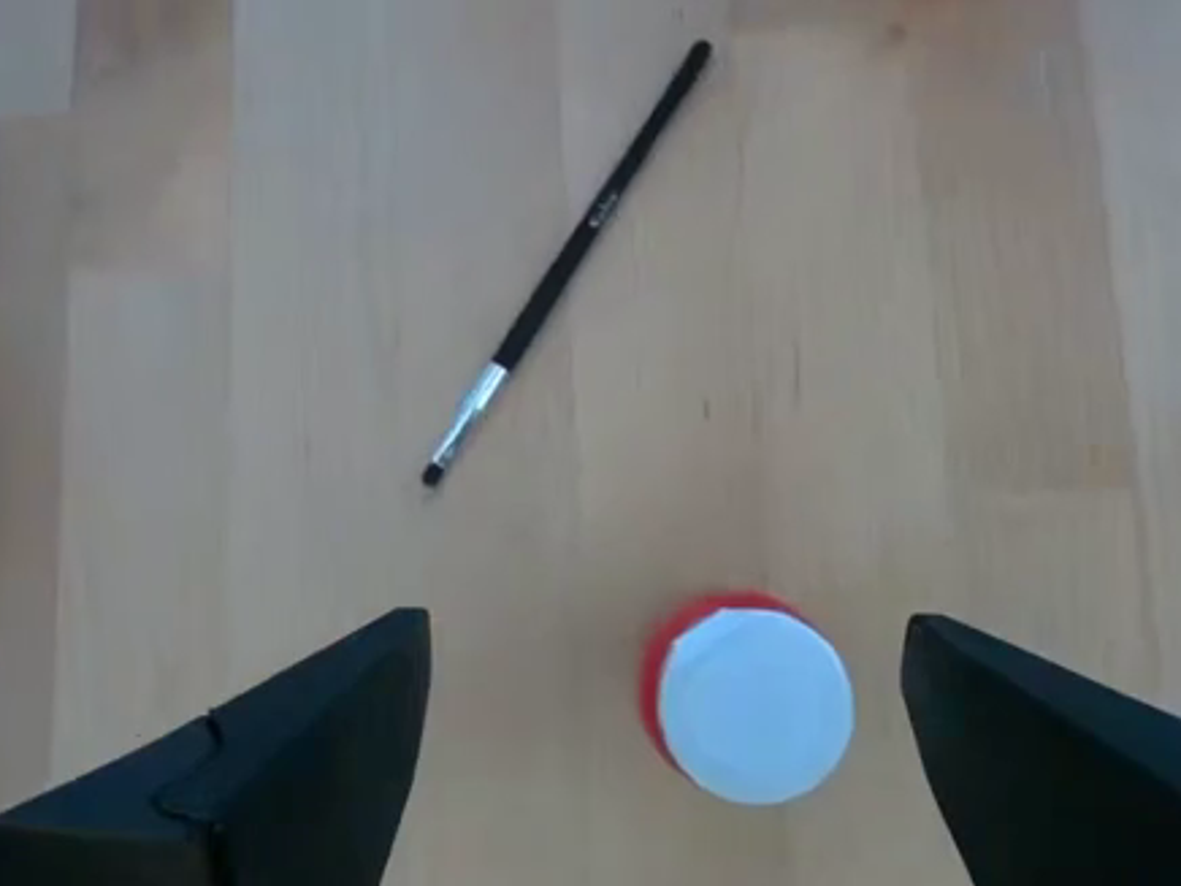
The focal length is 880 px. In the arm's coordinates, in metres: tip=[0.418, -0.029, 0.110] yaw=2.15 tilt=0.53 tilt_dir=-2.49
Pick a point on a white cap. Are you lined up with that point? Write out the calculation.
White cap: pixel (751, 686)
Where the gripper would land: (658, 650)
Error right in the image ≈ 0.013 m
Error up in the image ≈ -0.005 m
Image right, in the arm's axes = (cos(yaw), sin(yaw)) = (cos(2.15), sin(2.15)) = (-0.547, 0.837)
Image up, in the arm's axes = (-sin(yaw), cos(yaw)) = (-0.837, -0.547)
Move = error right · image right + error up · image up = 0.013 · (-0.547, 0.837) + (-0.005) · (-0.837, -0.547) = (-0.003, 0.014) m
Target = tip + move = (0.418, -0.029) + (-0.003, 0.014) = (0.415, -0.015) m
Distance to move = √((-0.003)² + 0.014²) = 0.014 m
Lined up (within 0.02 m)? 0.014 < 0.02, so yes
